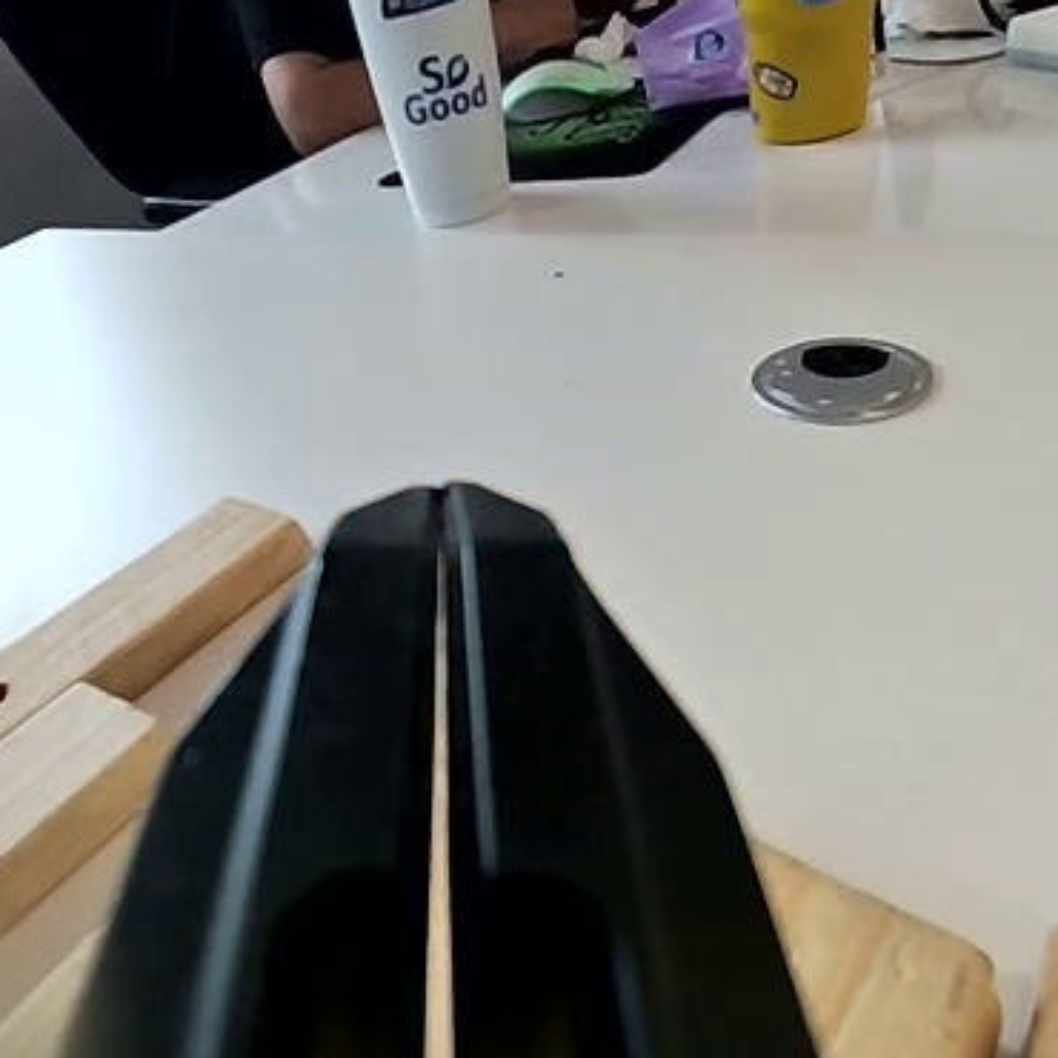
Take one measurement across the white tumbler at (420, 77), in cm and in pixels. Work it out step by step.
True size ≈ 7.8 cm
Opposite edges: (375, 89), (497, 57)
Size in pixels = sqrt((497 - 375)^2 + (89 - 57)^2) = 126 px
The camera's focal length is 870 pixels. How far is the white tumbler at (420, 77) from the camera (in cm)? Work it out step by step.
Depth = focal length * true size / size in pixels = 870 * 7.8 / 126 = 53.9 cm
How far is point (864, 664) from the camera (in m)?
0.205
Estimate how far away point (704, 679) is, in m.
0.213
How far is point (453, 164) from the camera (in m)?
0.556
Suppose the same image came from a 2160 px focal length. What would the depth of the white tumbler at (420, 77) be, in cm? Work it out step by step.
Depth = focal length * true size / size in pixels = 2160 * 7.8 / 126 = 133.7 cm
